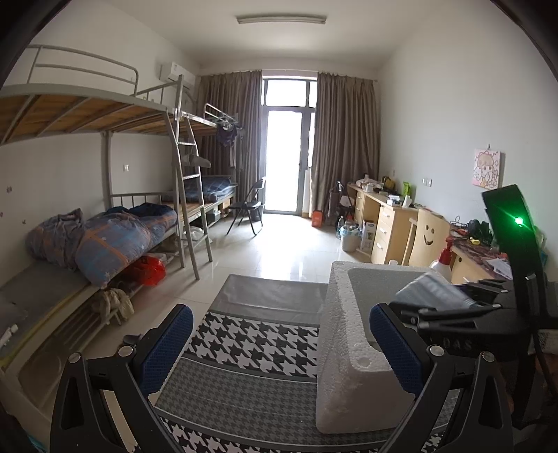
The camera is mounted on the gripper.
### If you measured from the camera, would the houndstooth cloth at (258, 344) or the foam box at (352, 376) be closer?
Should be the foam box.

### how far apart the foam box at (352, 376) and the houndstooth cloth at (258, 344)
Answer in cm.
I get 23.8 cm.

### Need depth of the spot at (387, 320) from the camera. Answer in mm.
It's roughly 92 mm from the lens.

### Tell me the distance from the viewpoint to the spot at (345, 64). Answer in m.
About 2.750 m from the camera.

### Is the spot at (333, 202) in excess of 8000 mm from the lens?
No

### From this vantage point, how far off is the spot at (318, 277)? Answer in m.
About 2.033 m.

